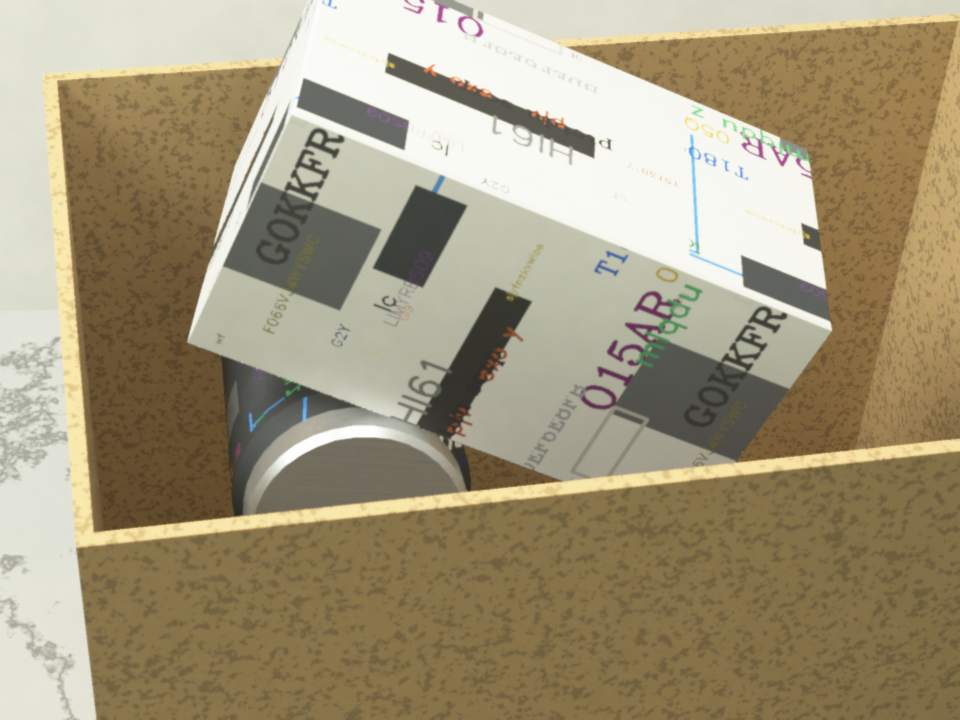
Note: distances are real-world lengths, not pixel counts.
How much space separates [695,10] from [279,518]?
0.595 meters

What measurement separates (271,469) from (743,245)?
14.0 cm

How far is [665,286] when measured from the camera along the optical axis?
1.657ft

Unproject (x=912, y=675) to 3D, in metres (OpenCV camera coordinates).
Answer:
(0.120, 0.088, 0.549)

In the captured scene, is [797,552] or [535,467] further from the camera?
[535,467]

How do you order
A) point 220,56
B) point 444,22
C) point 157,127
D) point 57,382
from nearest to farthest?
point 444,22, point 157,127, point 57,382, point 220,56

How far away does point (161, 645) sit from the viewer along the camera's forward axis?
0.478 meters

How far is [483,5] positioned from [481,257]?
50.2 cm

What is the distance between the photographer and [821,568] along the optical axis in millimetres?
510

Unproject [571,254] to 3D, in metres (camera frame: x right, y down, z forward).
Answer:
(0.023, -0.027, 0.500)

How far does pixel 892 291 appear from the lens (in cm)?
72.4

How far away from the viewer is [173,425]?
0.696 metres

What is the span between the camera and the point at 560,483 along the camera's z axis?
0.475m

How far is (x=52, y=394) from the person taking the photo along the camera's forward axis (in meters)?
0.814

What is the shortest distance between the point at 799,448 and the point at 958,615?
0.778 ft

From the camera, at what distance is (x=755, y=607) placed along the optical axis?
20.27 inches

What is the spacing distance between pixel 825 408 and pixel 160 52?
1.337 feet

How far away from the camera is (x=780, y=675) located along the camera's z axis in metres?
0.536

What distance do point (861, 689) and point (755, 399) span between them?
9.0 cm

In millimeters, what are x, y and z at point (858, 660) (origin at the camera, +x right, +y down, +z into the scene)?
(103, 82, 539)

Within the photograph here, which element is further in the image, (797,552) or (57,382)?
(57,382)

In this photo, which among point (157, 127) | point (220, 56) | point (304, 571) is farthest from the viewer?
point (220, 56)

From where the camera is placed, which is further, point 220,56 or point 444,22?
point 220,56
